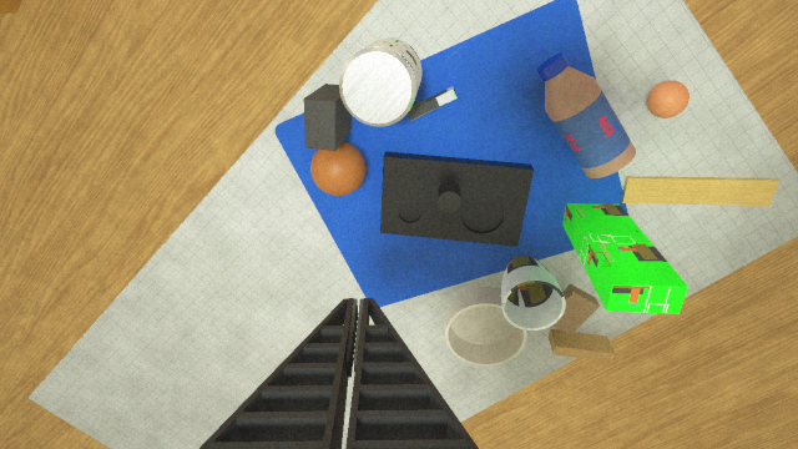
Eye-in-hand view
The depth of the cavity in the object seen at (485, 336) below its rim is 1.5 in.
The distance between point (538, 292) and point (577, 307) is 2.5 in.
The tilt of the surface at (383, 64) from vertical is 90 deg.
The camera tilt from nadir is 27 deg.
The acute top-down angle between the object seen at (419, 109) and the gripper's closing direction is 27 deg.
